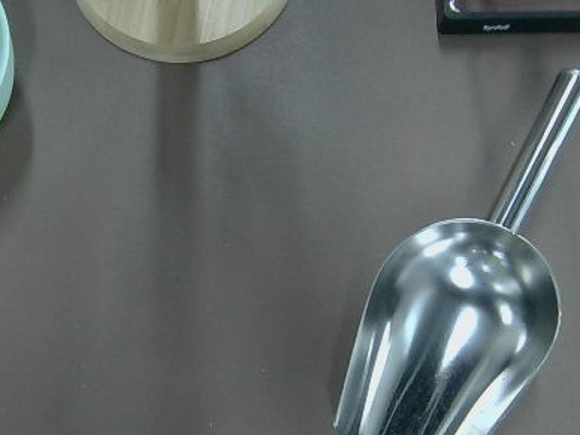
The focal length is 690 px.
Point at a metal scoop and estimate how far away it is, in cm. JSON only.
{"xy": [461, 317], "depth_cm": 36.5}
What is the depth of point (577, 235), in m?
0.41
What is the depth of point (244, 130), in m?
0.42
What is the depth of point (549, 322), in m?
0.35
